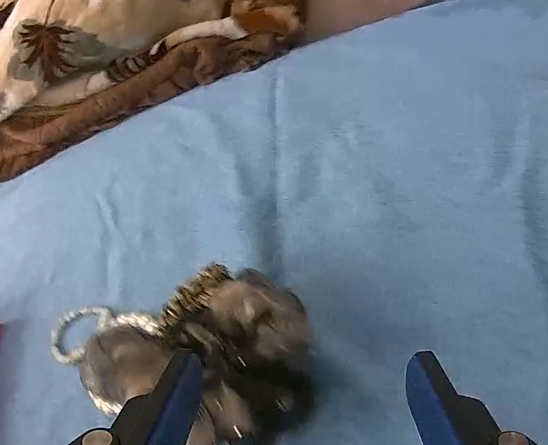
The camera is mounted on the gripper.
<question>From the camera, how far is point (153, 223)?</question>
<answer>Maybe 328 millimeters.</answer>
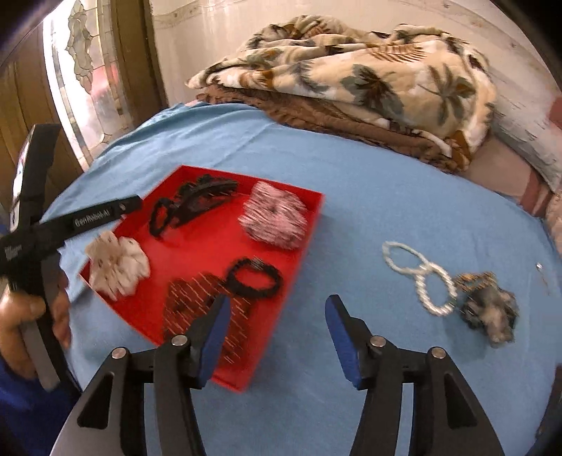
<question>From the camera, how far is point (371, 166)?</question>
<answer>Maybe 374 millimeters.</answer>
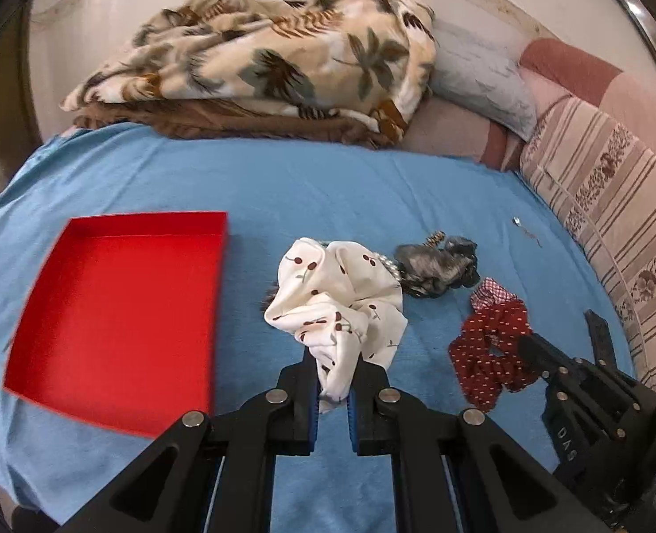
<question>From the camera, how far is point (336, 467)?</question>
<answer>Maybe 169 millimeters.</answer>
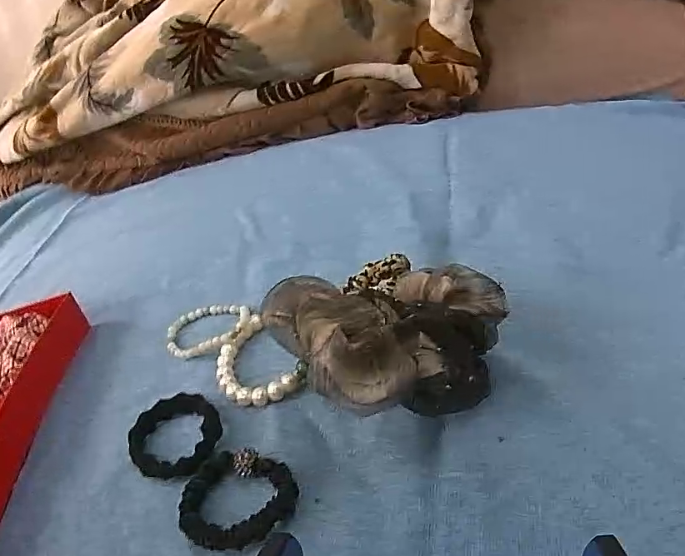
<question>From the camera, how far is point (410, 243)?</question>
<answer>Maybe 343 millimeters.</answer>
